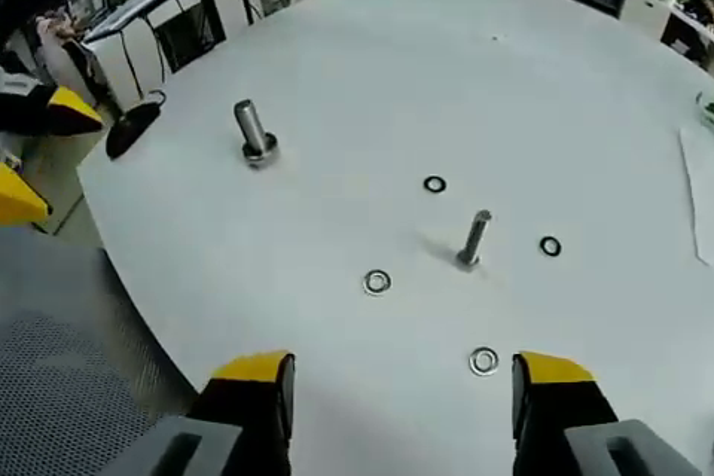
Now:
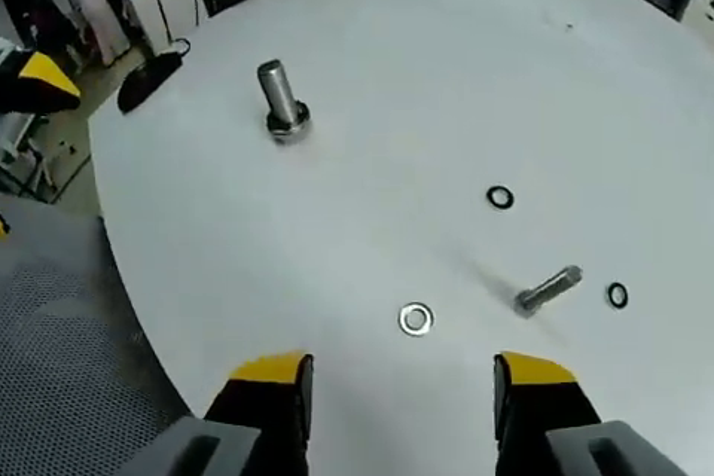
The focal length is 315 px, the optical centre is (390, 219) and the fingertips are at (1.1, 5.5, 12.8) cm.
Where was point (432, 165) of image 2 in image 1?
[380, 168]
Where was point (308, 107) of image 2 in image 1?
[275, 137]
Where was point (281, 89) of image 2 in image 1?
[253, 123]
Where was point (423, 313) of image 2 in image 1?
[381, 278]
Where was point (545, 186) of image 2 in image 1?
[479, 169]
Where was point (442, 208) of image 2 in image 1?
[390, 199]
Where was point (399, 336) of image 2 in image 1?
[364, 298]
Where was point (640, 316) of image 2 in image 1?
[576, 261]
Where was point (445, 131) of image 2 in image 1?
[389, 140]
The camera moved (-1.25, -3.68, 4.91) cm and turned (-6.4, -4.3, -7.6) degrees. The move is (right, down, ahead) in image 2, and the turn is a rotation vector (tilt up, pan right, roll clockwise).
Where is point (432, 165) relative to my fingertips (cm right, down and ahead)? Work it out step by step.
Match in image 1: (380, 168)
Lens distortion: small
Corrected for the turn = (380, 168) rotated by (6.4, 4.3, 7.6) degrees = (413, 132)
Parallax in y = 132 − 165 = -33 px
Pixels from centre = 132 − 219 = -87 px
Depth = (focal length × move down − pixels from centre × move ahead) ÷ parallax = (315 × (-3.68) − (-87) × 4.91) ÷ (-33) = (-1159.2 − (-427.17)) ÷ (-33) = -732.03 ÷ (-33) = 22.2 cm
Right of the camera = (x − centre x) × depth ÷ focal length = (432 − 390) × 22.2 ÷ 315 = 3.0 cm
Down from the camera = (y − centre y) × depth ÷ focal length = (165 − 219) × 22.2 ÷ 315 = -3.8 cm
Offset = (right, down, depth) − fingertips = (3.0, -3.8, 22.2) − (1.1, 5.5, 12.8) = (1.9, -9.3, 9.4) cm
Between the fingers? no
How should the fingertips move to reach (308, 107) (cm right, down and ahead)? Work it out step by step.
Match in image 1: (275, 137)
Lens distortion: small
Corrected for the turn = (275, 137) rotated by (6.4, 4.3, 7.6) degrees = (311, 87)
Parallax in y = 87 − 107 = -20 px
Pixels from centre = 87 − 219 = -132 px
Depth = (focal length × move down − pixels from centre × move ahead) ÷ parallax = (315 × (-3.68) − (-132) × 4.91) ÷ (-20) = (-1159.2 − (-648.12)) ÷ (-20) = -511.08 ÷ (-20) = 25.6 cm
Right of the camera ≈ -7.1 cm
Down from the camera ≈ -9.8 cm
Offset = (right, down, depth) − fingertips = (-7.1, -9.8, 25.6) − (1.1, 5.5, 12.8) = (-8.2, -15.3, 12.8) cm
Between the fingers? no
